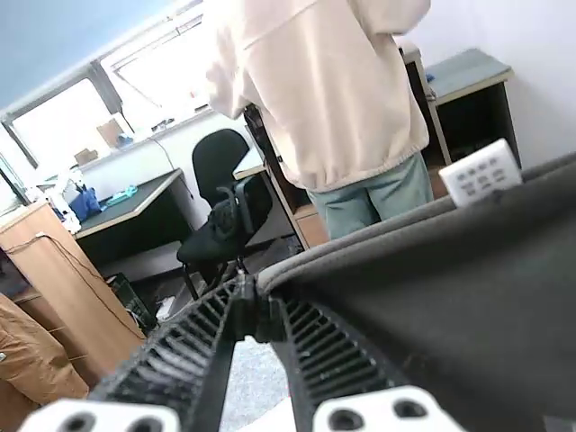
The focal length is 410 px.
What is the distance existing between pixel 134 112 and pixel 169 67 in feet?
1.220

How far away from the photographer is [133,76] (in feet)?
7.991

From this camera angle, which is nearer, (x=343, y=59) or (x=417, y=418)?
(x=417, y=418)

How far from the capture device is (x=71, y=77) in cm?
246.2

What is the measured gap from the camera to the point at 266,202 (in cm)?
228.6

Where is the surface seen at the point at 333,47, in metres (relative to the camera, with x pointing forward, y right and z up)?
(0.946, 0.126, 0.379)

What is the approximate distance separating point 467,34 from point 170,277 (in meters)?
2.284

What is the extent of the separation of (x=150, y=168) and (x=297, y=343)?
105.24 inches

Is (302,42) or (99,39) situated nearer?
(302,42)

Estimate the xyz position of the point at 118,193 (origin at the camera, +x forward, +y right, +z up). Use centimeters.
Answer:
(267.5, -104.4, 12.4)

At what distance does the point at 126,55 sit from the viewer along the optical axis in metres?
2.371

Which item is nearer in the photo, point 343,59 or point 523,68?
point 343,59

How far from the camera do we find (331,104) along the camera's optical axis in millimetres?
1002

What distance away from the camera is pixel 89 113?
2587 millimetres

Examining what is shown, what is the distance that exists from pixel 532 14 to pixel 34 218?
223.0 centimetres

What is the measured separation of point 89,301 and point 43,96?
137.1 centimetres

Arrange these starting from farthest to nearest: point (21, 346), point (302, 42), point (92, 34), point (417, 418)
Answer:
1. point (92, 34)
2. point (21, 346)
3. point (302, 42)
4. point (417, 418)

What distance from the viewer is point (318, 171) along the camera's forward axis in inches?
43.67

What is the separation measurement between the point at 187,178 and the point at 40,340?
49.56 inches

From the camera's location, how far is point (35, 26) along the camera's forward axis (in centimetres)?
232.5

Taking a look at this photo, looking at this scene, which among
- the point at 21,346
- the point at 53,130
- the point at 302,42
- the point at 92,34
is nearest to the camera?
the point at 302,42

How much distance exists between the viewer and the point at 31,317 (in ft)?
5.999

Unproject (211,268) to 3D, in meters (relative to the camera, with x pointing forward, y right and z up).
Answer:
(2.380, -0.394, -0.329)
